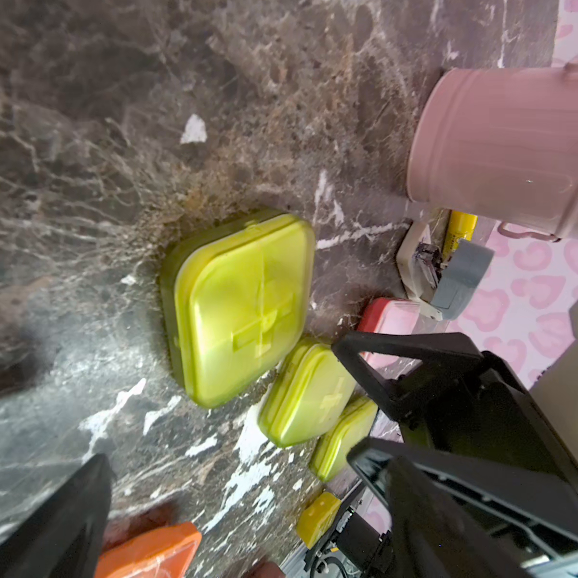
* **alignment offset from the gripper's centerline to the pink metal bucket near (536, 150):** Right: 16.7 cm, then up: 7.0 cm.
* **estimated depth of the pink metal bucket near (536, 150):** 18.6 cm.
